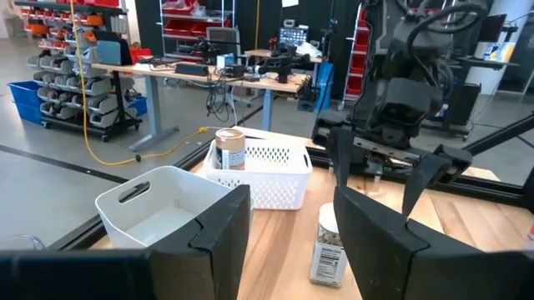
Q: How close are the fingertips to the white perforated basket @ (277, 172), distance-wise?
A: 36 cm
Q: In the direction the gripper is pointing, how far off is the white bin @ (143, 219)?
A: 28 cm
Q: Find how much the white bin @ (143, 219) is above or below the end effector axis, per the wrist camera.
A: down 20 cm
Q: Is the white bin @ (143, 219) on the gripper's right or left side?
A: left
